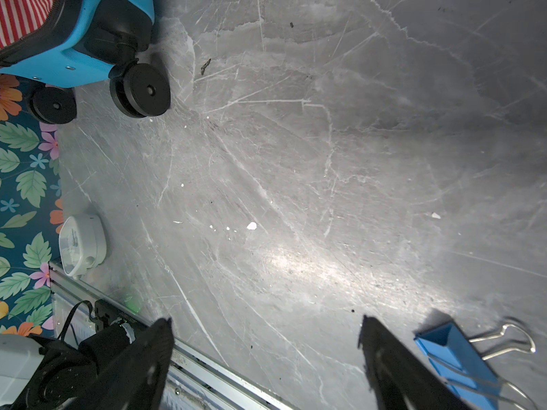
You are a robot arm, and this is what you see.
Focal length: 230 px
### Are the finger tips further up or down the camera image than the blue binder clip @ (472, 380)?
Up.

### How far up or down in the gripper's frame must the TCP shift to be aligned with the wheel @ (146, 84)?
Up: 77 mm.

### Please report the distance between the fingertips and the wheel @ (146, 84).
Approximately 297 mm.

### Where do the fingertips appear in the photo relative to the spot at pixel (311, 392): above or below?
Above.

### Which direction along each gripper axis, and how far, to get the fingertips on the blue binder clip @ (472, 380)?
Right: 151 mm, down: 99 mm, forward: 30 mm.

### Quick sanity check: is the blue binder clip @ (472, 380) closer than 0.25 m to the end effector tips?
Yes

